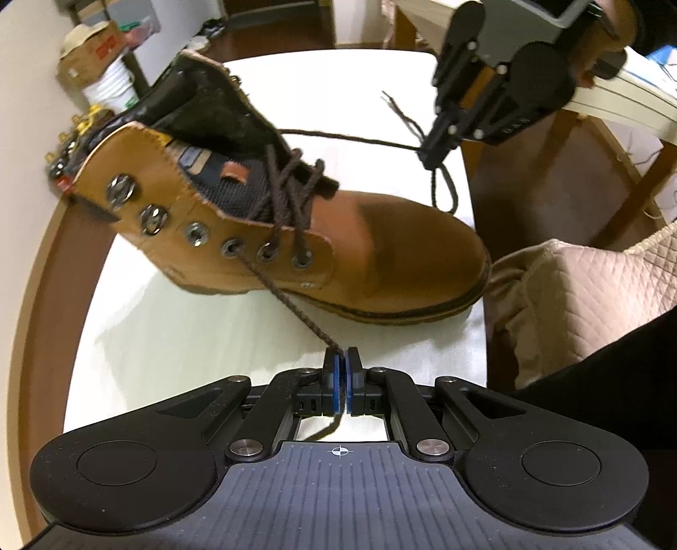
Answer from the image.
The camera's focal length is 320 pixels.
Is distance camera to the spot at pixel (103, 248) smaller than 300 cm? yes
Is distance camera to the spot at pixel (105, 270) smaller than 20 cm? no
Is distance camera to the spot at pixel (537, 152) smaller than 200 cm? yes
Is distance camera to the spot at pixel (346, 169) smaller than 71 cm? yes
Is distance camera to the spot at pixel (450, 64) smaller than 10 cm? no
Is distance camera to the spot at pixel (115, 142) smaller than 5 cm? no
